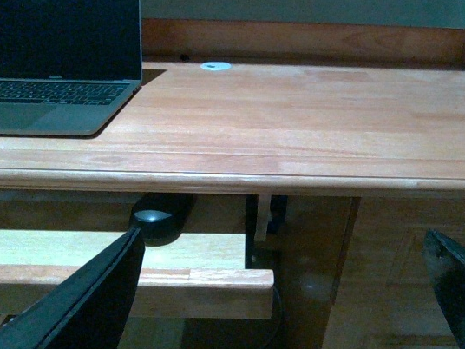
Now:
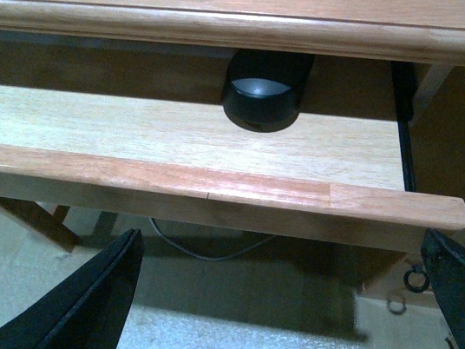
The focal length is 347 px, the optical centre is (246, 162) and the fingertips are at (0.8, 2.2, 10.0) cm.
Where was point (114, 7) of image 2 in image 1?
[60, 170]
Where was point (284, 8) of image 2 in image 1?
[162, 168]
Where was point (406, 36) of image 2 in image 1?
[227, 179]
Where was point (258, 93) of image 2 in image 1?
[150, 219]
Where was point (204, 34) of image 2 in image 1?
[114, 183]
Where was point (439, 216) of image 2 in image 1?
[256, 280]
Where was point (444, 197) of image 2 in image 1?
[261, 270]
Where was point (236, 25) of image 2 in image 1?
[133, 178]
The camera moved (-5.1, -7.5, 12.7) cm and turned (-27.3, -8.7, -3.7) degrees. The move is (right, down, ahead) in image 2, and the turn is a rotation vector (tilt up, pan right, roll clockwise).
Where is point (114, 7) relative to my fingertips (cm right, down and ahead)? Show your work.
Same point in image 1: (60, 170)
Lens distortion: small, but the parallax is too slight for a reliable depth
Estimated depth: about 20.7 cm
Right of the camera = (x - centre x) * depth / focal length = (114 - 246) * 20.7 / 347 = -7.9 cm
Down from the camera = (y - centre y) * depth / focal length = (7 - 162) * 20.7 / 347 = -9.2 cm
From the fingertips = (right, down, depth) - fingertips = (-7.9, -9.2, 20.7) - (0.8, 2.2, 10.0) = (-8.7, -11.4, 10.7) cm
Between the fingers? no
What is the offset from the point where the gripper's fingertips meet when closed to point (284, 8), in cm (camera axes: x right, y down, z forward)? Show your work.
Same point in image 1: (162, 168)
Lens distortion: small
Corrected for the turn = (162, 168) rotated by (27.3, 8.7, 3.7) degrees = (216, -12)
Parallax in x = 216 - 284 = -68 px
Pixels from centre = 216 - 246 = -30 px
Depth = (focal length * move right - pixels from centre * move ahead) / parallax = (347 * (-5.1) - (-30) * 12.7) / (-68) = (-1769.7 - (-381)) / (-68) = -1388.7 / (-68) = 20.4 cm
Right of the camera = (x - centre x) * depth / focal length = (284 - 246) * 20.4 / 347 = 2.2 cm
Down from the camera = (y - centre y) * depth / focal length = (8 - 162) * 20.4 / 347 = -9.1 cm
From the fingertips = (right, down, depth) - fingertips = (2.2, -9.1, 20.4) - (0.8, 2.2, 10.0) = (1.4, -11.3, 10.4) cm
Between the fingers? no
